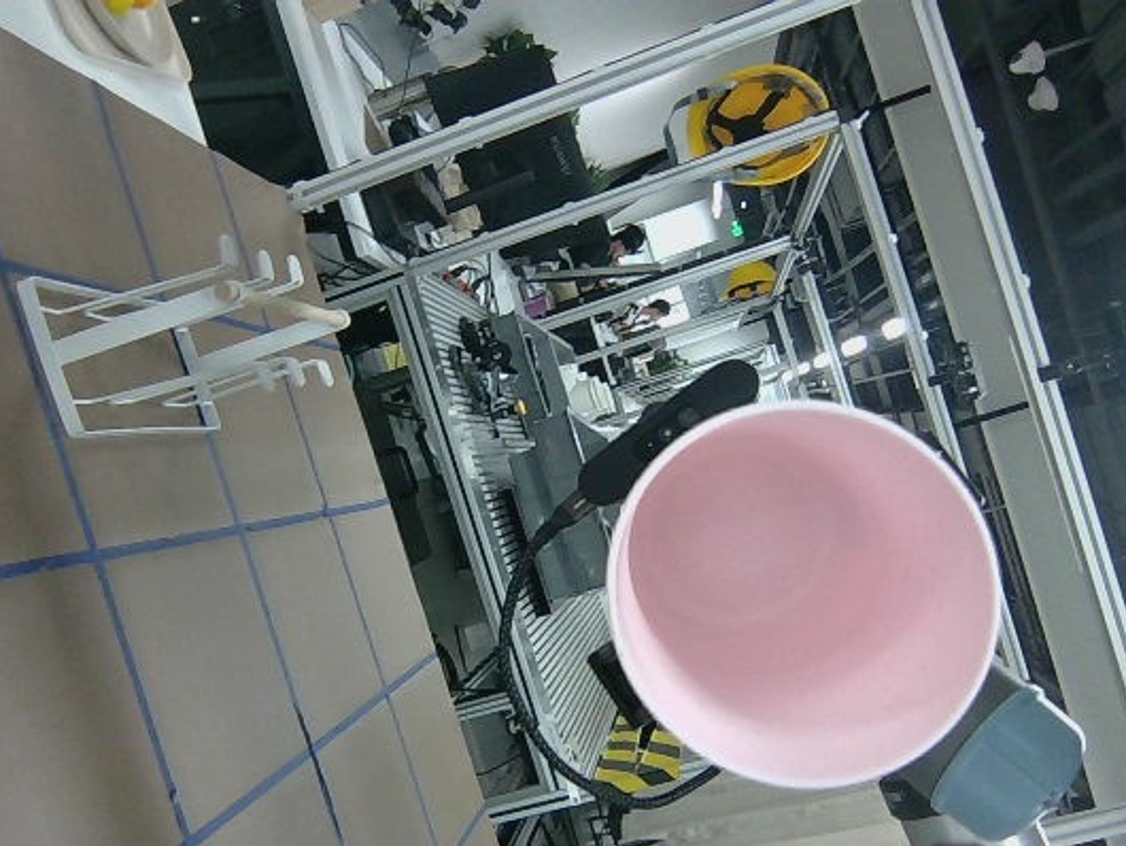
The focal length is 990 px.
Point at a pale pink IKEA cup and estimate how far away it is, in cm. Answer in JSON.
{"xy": [802, 572], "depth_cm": 32.7}
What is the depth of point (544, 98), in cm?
139.0
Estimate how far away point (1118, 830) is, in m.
1.49
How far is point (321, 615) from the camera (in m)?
1.13
